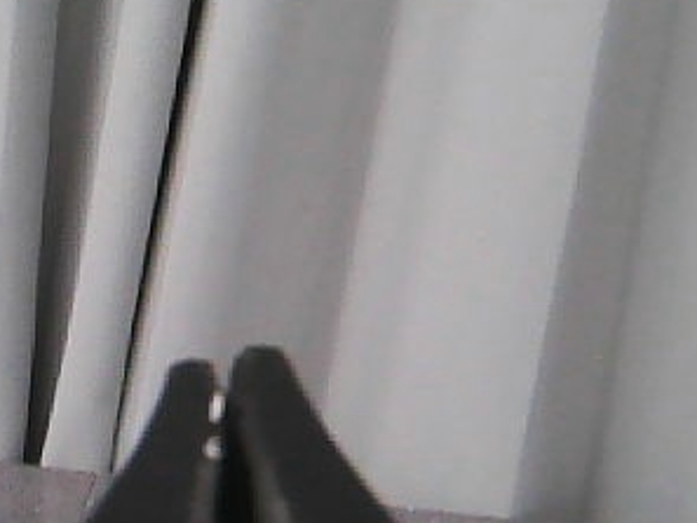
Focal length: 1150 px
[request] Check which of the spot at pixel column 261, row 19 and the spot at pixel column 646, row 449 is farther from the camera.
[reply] The spot at pixel column 646, row 449
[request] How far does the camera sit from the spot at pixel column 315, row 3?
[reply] 65.1 cm
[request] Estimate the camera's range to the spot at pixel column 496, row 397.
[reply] 69.9 cm
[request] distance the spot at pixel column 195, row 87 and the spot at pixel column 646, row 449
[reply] 35.1 cm
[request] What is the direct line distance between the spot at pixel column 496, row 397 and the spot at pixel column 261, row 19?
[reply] 25.8 cm
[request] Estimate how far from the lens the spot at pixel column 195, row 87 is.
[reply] 63.9 cm
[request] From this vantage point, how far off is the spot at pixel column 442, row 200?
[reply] 68.6 cm
